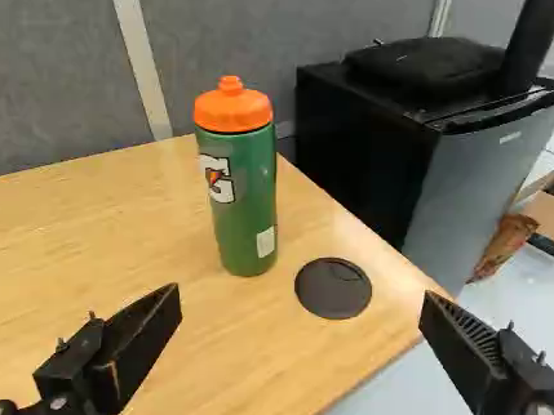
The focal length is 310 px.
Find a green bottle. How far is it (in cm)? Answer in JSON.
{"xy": [246, 196], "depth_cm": 29.7}
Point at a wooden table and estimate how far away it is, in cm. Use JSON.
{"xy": [44, 239], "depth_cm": 41.4}
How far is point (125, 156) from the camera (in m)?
0.592
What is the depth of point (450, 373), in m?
0.149
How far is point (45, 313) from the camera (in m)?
0.328
